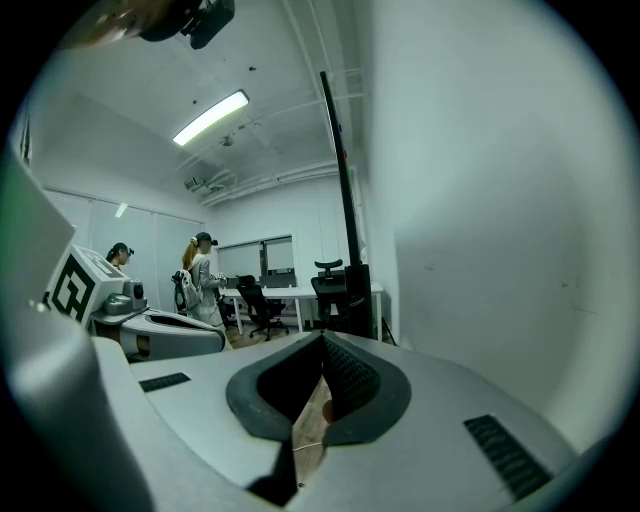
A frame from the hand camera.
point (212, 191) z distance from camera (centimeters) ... 300
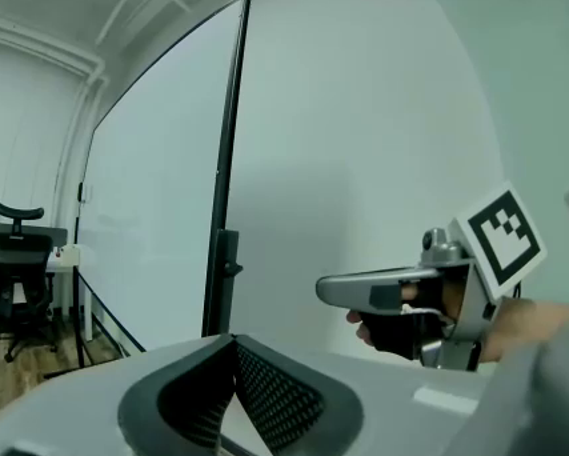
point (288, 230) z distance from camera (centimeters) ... 73
